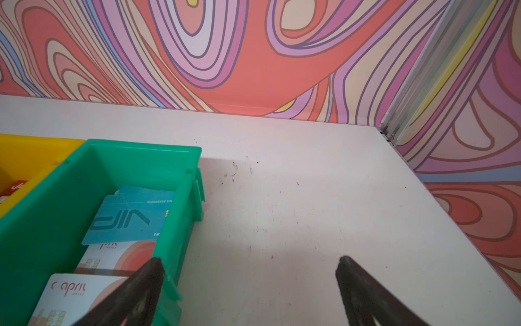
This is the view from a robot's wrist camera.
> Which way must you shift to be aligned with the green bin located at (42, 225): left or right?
Left
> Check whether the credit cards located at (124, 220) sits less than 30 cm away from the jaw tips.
Yes
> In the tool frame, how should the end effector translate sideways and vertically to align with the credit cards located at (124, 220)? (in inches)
Left 5.1 in; down 1.8 in
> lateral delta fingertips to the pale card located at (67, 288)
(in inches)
Left 5.8 in
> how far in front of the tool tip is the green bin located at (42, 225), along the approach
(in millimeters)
43 mm
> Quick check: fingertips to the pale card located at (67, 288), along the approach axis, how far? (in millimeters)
28 mm
